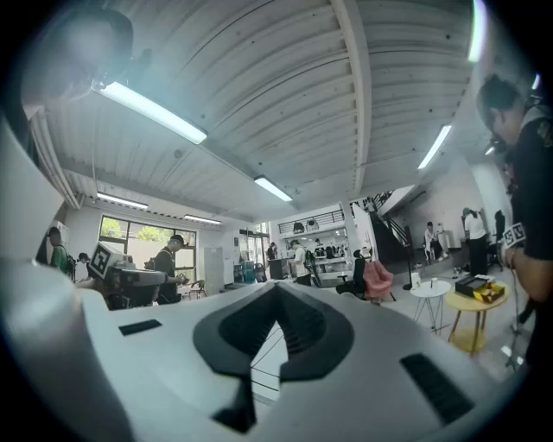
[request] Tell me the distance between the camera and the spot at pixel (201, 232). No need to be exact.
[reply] Approx. 5.0 m
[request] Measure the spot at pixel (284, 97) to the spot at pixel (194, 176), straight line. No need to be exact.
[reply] Approx. 2.1 m
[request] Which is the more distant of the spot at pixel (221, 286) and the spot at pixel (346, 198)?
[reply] The spot at pixel (221, 286)
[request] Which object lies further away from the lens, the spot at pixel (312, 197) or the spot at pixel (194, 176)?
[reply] The spot at pixel (312, 197)
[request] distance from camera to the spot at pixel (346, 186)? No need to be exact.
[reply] Approx. 3.3 m
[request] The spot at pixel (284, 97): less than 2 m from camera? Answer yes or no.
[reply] Yes
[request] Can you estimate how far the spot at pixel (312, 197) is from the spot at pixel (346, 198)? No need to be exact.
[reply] Approx. 1.0 m
